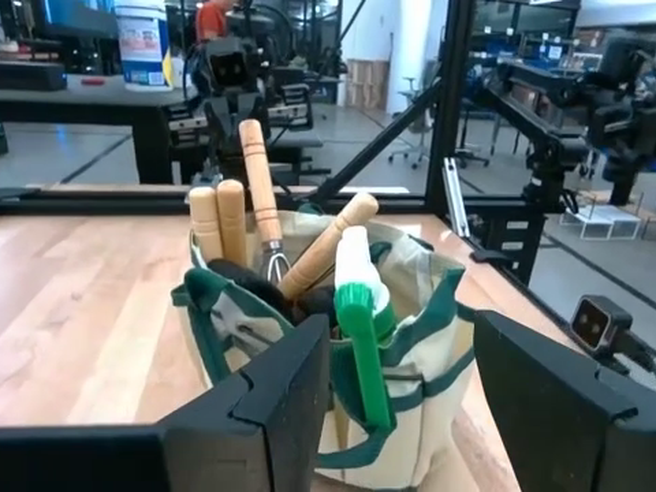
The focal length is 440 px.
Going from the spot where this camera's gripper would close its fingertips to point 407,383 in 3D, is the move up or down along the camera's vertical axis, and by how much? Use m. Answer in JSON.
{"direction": "down", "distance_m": 0.052}

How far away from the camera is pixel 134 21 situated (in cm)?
104.3

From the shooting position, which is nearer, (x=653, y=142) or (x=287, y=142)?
(x=653, y=142)

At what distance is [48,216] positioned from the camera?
2.361 ft

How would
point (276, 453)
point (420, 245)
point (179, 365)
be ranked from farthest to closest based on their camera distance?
point (179, 365) > point (420, 245) > point (276, 453)

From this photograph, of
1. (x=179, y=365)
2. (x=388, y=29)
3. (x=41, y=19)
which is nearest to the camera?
(x=179, y=365)

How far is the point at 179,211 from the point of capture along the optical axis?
0.754 m

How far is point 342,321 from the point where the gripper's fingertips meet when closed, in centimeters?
6.7

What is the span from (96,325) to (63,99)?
0.770 meters

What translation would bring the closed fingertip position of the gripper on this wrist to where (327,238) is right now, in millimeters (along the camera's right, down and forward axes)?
(-17, -25, 179)

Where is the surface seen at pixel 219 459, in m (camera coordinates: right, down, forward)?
(-0.011, 0.022, 0.046)

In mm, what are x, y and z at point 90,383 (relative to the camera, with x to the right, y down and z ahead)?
(-195, 113, 375)

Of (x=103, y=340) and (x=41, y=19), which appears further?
(x=41, y=19)

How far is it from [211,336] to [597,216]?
3.885m

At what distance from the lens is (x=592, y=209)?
11.415 feet

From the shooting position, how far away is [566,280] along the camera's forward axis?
2.652 m

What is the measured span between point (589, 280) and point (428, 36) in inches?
164.59

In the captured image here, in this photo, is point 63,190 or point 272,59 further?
point 63,190

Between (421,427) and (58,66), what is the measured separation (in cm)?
117.1

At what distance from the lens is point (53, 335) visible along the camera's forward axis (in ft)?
1.431

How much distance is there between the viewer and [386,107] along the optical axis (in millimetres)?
6098

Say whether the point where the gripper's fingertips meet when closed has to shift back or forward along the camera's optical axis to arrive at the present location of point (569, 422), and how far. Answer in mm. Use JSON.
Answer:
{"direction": "back", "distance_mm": 44}

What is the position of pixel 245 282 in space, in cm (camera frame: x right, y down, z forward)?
(-4.8, 2.1, 26.4)

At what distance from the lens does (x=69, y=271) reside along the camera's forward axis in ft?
1.827

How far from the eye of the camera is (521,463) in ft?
0.264

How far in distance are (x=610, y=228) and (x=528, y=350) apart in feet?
12.979

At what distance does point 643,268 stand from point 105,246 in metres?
3.321
